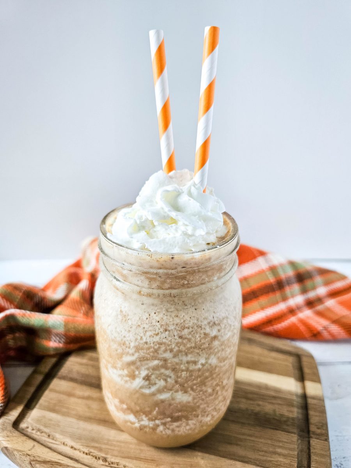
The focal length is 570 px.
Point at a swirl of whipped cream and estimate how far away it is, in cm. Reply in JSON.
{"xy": [170, 215], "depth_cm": 28.2}
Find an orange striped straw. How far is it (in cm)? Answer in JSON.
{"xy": [206, 105], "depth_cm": 28.2}
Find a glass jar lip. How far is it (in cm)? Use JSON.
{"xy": [178, 254], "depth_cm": 26.9}
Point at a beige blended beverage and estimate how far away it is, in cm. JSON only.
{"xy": [170, 287], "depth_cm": 27.7}
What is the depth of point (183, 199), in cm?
28.5
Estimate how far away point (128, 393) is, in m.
0.298
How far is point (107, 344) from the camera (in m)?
0.298
